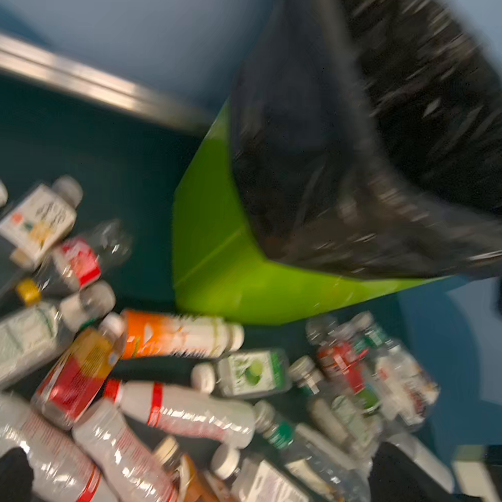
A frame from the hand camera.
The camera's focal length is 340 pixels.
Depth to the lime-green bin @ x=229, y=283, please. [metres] It's about 0.412 metres away.
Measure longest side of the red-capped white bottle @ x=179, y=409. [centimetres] My estimate is 20.8 centimetres.
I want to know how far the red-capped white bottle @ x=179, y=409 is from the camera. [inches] Roughly 17.3 inches.
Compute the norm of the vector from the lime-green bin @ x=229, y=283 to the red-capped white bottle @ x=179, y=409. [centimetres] roughly 16.8 centimetres
